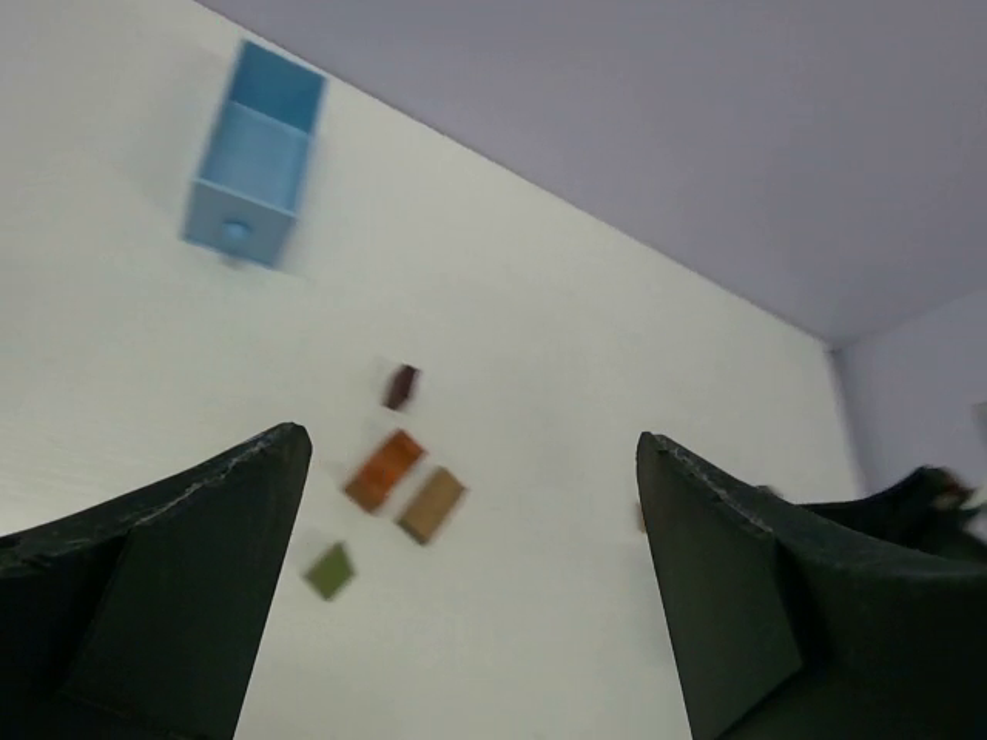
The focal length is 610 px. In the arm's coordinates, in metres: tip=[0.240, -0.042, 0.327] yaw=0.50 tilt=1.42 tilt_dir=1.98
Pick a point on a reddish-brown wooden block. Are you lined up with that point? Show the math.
Reddish-brown wooden block: pixel (398, 454)
Going straight down, the gripper lands at: (229, 609)
Gap right in the image ≈ 0.097 m
Gap up in the image ≈ 0.121 m
Image right, in the arm's axes = (cos(yaw), sin(yaw)) = (cos(0.50), sin(0.50)) = (0.878, 0.479)
Image up, in the arm's axes = (-sin(yaw), cos(yaw)) = (-0.479, 0.878)
Move = gap right × image right + gap up × image up = 0.097 × (0.878, 0.479) + 0.121 × (-0.479, 0.878) = (0.027, 0.153) m
New position = tip + move = (0.240, -0.042) + (0.027, 0.153) = (0.267, 0.111) m
Length of the move = √(0.027² + 0.153²) = 0.155 m
Lined up (within 0.02 m)? 0.155 ≥ 0.02, so no
